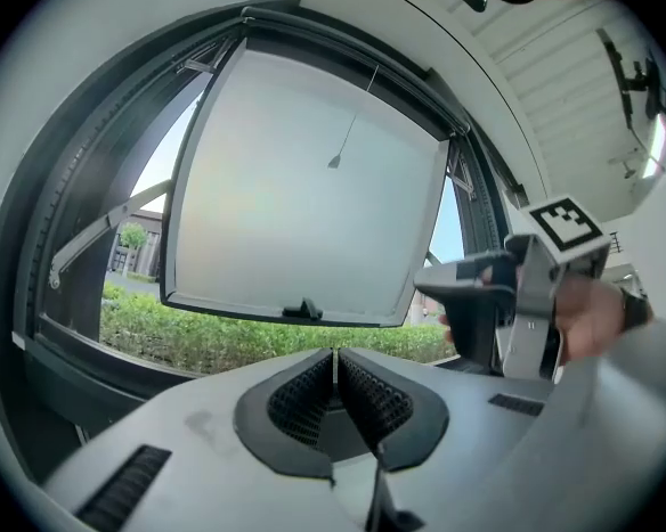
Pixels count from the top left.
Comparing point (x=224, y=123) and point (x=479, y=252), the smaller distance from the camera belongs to point (x=224, y=123).
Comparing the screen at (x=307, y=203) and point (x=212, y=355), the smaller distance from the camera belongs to the screen at (x=307, y=203).
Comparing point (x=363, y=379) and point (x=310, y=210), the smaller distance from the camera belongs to point (x=363, y=379).
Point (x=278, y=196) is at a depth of 0.419 m.
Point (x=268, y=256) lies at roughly 0.445 m from the camera.
